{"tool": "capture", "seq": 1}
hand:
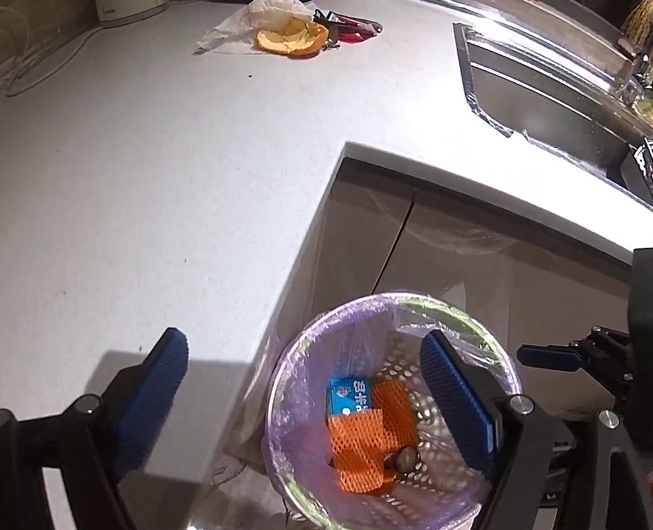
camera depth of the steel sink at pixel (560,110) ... 55.6 centimeters
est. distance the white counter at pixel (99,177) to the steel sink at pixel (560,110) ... 80.8 centimeters
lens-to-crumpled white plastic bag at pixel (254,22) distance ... 32.1 centimeters
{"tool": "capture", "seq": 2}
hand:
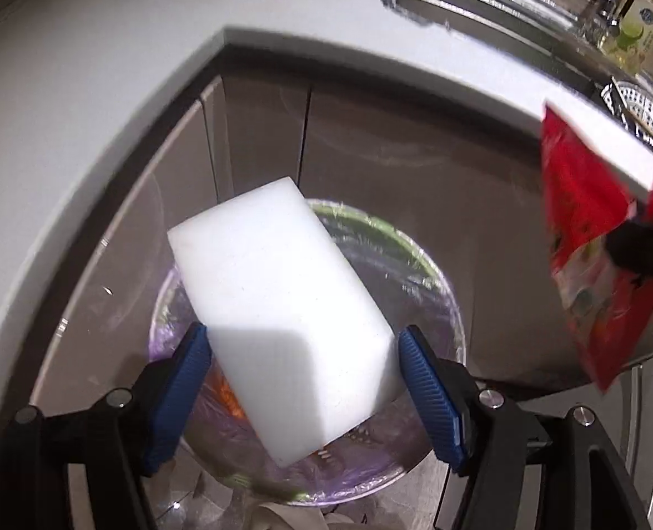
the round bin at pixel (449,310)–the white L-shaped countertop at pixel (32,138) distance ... 34.4 centimeters
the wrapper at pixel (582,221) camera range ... 9.0 centimeters
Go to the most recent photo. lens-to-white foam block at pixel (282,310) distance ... 11.6 centimeters
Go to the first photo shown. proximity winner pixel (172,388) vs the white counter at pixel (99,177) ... pixel (172,388)
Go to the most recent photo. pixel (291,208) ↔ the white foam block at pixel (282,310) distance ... 4.5 centimeters
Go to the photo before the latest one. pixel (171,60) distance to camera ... 32.7 centimeters
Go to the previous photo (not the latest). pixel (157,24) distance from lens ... 40.7 centimeters
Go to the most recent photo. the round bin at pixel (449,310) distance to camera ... 29.6 centimeters
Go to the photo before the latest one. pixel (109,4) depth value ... 37.8 centimeters
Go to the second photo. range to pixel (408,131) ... 27.0 centimeters
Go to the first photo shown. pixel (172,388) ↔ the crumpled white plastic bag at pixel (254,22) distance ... 39.7 centimeters
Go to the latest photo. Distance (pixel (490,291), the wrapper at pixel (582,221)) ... 41.1 centimeters
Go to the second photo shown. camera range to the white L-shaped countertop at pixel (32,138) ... 13.3 centimeters
